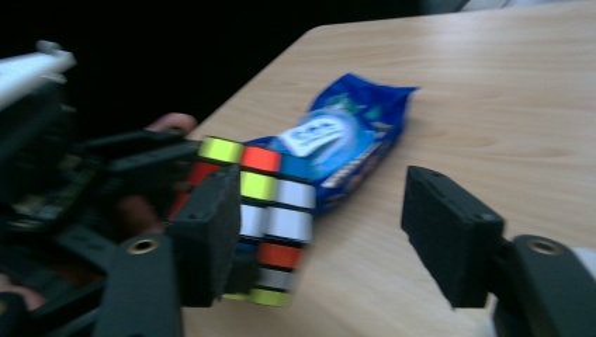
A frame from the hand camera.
Give me the range from the camera to the blue pack located at (345, 143). No need to be exact.
=> 29 cm.
Give me the range from the camera to the cube located at (271, 216). No need to be exact.
=> 15 cm.
Give me the range from the camera to point (234, 153). No need to be exact.
=> 17 cm.
Give me the range from the camera to point (489, 195). No need to be exact.
=> 23 cm.
Give me the range from the camera to point (461, 129). No need to be exact.
=> 29 cm.
Give me the range from the camera to point (138, 152). No need to be exact.
=> 18 cm.
Tell me the distance between the camera and point (153, 146). No need to be exact.
=> 18 cm.
